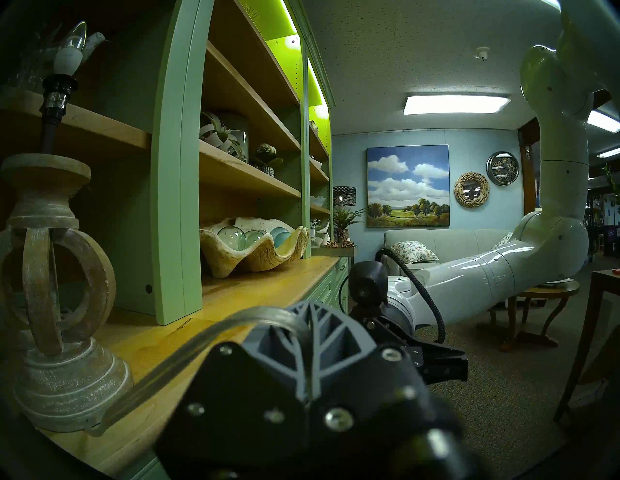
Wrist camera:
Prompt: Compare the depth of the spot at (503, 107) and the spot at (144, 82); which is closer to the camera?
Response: the spot at (144, 82)

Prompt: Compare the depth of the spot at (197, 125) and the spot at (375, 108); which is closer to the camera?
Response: the spot at (197, 125)

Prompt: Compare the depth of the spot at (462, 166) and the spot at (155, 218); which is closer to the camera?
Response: the spot at (155, 218)

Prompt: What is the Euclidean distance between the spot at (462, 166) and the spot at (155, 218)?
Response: 4.01 m

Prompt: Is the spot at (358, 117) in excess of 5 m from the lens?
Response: no

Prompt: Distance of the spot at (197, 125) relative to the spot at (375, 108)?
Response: 3.04 m

